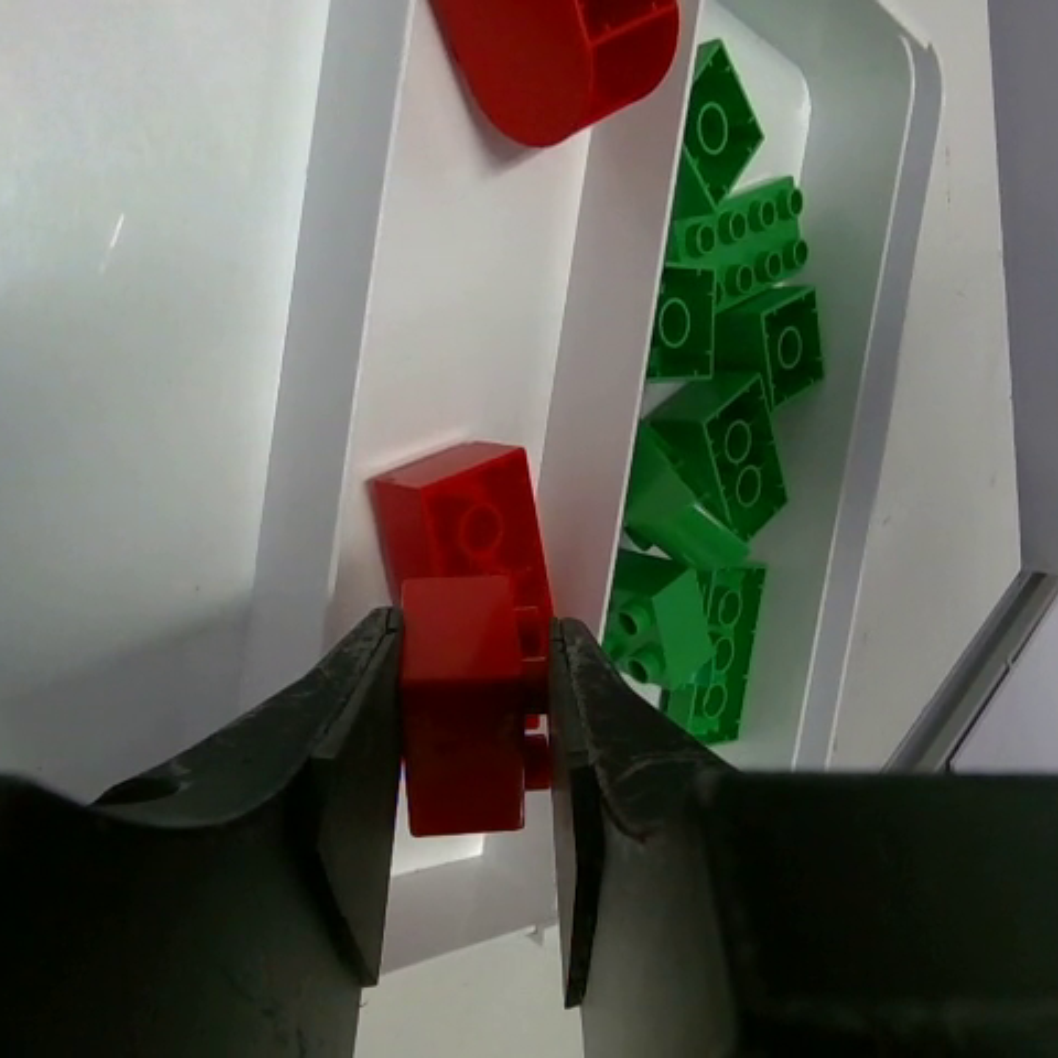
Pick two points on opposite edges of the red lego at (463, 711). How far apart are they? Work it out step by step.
True size ~ 4.2 cm
Edges: (463, 578), (463, 832)
Size in the image = 832 - 578 = 254 px
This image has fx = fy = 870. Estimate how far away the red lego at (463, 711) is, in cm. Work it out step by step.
Distance = focal length * true size / size in the image = 870 * 4.2 / 254 = 14.4 cm
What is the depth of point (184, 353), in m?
0.172
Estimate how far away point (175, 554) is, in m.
0.178
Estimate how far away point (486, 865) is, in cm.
24.4
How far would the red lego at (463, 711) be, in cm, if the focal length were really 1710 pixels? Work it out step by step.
Distance = focal length * true size / size in the image = 1710 * 4.2 / 254 = 28.3 cm
